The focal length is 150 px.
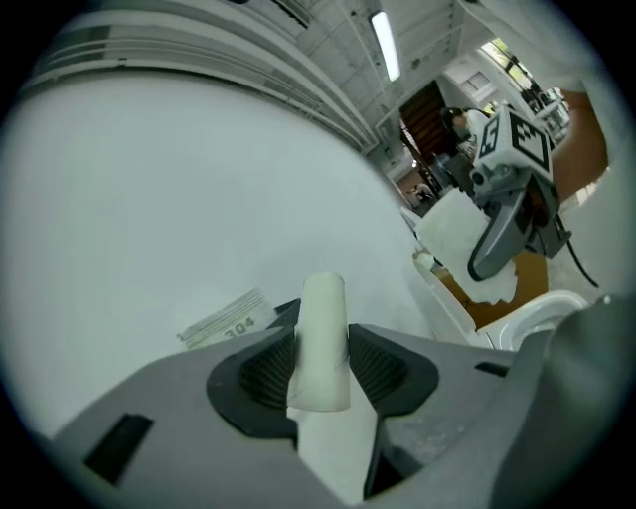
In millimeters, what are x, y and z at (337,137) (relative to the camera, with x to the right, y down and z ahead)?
(269, -1688, 1897)

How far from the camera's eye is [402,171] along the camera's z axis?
14.384 ft

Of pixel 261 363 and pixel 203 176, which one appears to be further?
pixel 203 176

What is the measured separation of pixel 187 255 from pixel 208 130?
1.488ft

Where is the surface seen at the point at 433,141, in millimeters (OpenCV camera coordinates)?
(2786, -2674, 2610)

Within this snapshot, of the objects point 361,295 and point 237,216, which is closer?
point 237,216

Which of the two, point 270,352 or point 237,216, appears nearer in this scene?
point 270,352

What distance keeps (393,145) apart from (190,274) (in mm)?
5218

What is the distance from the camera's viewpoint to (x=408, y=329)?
567 millimetres

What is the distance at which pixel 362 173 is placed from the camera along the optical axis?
152.6cm

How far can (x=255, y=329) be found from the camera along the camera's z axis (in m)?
0.161

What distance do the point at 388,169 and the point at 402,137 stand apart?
138.5 cm

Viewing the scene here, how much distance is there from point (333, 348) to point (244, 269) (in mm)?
213

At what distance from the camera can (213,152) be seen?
0.320 m

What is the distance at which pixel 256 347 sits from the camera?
0.070m

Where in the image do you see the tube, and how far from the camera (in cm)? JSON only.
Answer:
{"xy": [320, 332], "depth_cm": 10.8}

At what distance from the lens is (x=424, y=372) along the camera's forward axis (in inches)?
1.80

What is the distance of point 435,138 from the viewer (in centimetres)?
252.2
